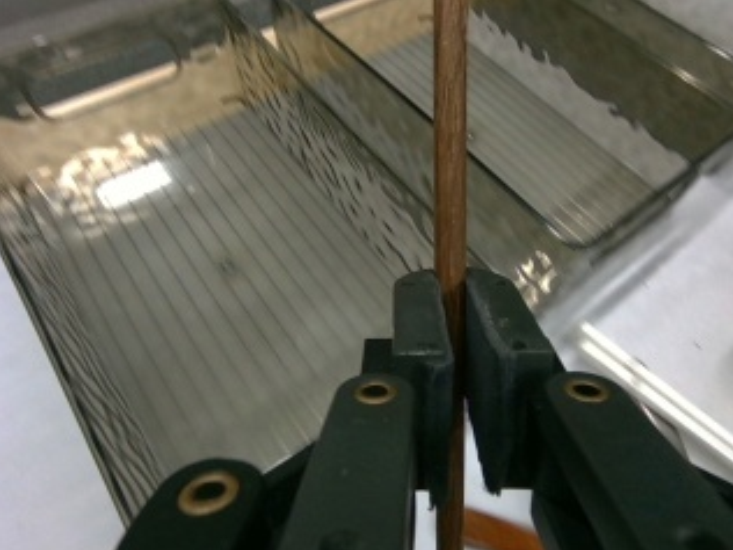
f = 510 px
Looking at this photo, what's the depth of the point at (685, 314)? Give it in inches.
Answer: Roughly 11.0 in.
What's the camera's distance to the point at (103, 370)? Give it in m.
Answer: Roughly 0.242 m.
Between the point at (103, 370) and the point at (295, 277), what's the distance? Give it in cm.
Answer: Roughly 10.2 cm.
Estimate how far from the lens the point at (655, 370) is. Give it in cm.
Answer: Roughly 26.3 cm.
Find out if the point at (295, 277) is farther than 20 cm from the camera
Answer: Yep.
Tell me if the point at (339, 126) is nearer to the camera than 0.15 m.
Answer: Nope.
